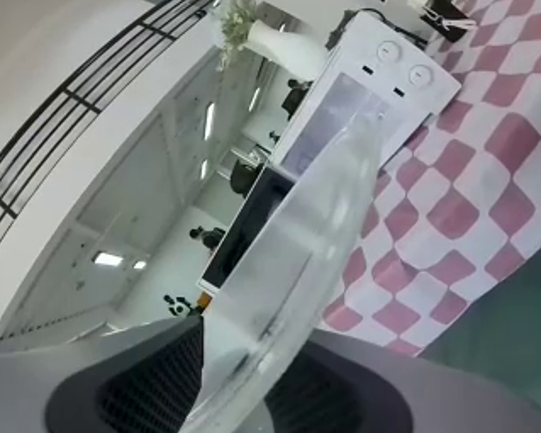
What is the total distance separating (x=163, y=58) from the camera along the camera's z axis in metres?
2.612

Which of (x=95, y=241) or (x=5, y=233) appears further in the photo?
(x=95, y=241)

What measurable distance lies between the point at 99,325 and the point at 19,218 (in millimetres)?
3944

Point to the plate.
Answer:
[277, 286]

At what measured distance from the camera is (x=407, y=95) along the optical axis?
47.0 cm

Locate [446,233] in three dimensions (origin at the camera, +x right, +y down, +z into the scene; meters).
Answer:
(0.278, 0.029, 0.373)

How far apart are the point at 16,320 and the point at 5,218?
1395 mm

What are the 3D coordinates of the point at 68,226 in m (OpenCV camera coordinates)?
(-2.173, 0.137, 2.283)

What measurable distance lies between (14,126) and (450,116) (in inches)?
149.18

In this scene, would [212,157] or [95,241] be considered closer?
[95,241]

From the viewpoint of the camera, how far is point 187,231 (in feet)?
17.631

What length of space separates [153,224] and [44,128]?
285.0 centimetres

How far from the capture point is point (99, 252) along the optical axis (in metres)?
3.412

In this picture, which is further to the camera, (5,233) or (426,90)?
(5,233)

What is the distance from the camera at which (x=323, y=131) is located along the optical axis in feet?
1.883

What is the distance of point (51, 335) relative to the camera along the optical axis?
3.185 meters

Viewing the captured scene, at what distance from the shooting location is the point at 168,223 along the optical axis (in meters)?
5.159

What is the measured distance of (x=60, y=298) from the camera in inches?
123.68
